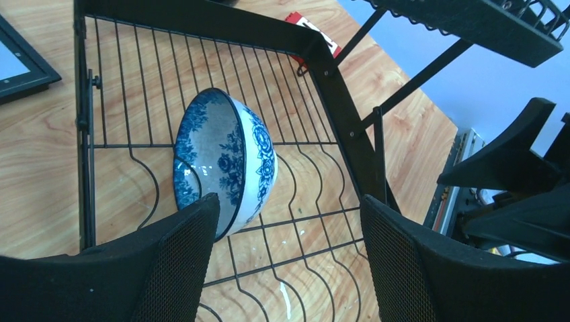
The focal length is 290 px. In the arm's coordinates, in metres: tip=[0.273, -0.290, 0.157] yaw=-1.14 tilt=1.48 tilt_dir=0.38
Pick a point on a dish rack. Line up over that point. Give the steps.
Dish rack: pixel (157, 51)
Going straight down, the gripper lands at: (214, 265)
Error right in the image ≈ -0.109 m
Error up in the image ≈ 0.225 m
Image right, in the arm's axes = (cos(yaw), sin(yaw)) = (cos(-1.14), sin(-1.14)) = (0.418, -0.909)
Image up, in the arm's axes = (-sin(yaw), cos(yaw)) = (0.909, 0.418)
Move = error right · image right + error up · image up = -0.109 · (0.418, -0.909) + 0.225 · (0.909, 0.418) = (0.159, 0.193) m
New position = tip + move = (0.273, -0.290) + (0.159, 0.193) = (0.432, -0.097) m
Distance to move = √(0.159² + 0.193²) = 0.250 m
Lined up before the move (within 0.02 m)? 0.250 ≥ 0.02, so no
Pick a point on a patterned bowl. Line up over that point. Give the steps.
Patterned bowl: pixel (224, 152)
Going straight down, the gripper lands at: (214, 265)
Error right in the image ≈ -0.016 m (as if seen from straight overhead; perspective puts the point's pixel right of the landing spot)
Error up in the image ≈ 0.094 m
Image right, in the arm's axes = (cos(yaw), sin(yaw)) = (cos(-1.14), sin(-1.14)) = (0.418, -0.909)
Image up, in the arm's axes = (-sin(yaw), cos(yaw)) = (0.909, 0.418)
Move = error right · image right + error up · image up = -0.016 · (0.418, -0.909) + 0.094 · (0.909, 0.418) = (0.079, 0.054) m
New position = tip + move = (0.273, -0.290) + (0.079, 0.054) = (0.352, -0.236) m
Distance to move = √(0.079² + 0.054²) = 0.096 m
Lined up before the move (within 0.02 m)? 0.096 ≥ 0.02, so no
